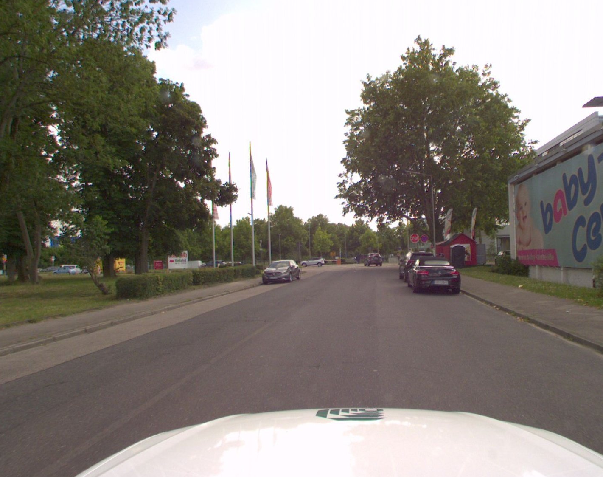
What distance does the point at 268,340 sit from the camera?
7519 millimetres

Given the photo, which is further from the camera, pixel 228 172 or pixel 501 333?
pixel 228 172

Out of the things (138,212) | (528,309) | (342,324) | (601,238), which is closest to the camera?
(342,324)

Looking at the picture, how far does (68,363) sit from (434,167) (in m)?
35.3

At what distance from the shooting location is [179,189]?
35.2m

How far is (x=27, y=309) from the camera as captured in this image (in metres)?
15.3

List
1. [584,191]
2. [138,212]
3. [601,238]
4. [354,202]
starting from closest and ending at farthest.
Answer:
[601,238] → [584,191] → [138,212] → [354,202]

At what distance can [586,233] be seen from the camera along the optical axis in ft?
64.8

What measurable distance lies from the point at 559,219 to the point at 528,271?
262 inches

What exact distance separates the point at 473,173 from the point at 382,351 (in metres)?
32.4

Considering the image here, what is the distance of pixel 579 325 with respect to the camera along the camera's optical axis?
7.60 meters

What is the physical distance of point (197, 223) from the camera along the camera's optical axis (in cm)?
3743

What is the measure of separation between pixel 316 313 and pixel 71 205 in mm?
16237

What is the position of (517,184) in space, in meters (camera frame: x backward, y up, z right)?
(-30.13, 4.12, 16.58)

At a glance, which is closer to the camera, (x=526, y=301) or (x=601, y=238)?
(x=526, y=301)

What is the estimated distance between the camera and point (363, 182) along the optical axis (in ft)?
137

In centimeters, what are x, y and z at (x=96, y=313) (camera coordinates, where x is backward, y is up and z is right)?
(-1360, -234, -634)

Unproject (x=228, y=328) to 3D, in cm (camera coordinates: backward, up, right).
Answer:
(-924, -196, -156)

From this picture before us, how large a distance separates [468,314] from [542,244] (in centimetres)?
1929

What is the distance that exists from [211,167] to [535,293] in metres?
29.6

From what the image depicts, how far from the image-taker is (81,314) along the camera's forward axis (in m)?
13.5

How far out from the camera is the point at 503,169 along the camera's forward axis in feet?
118

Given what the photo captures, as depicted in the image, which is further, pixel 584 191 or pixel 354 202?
pixel 354 202
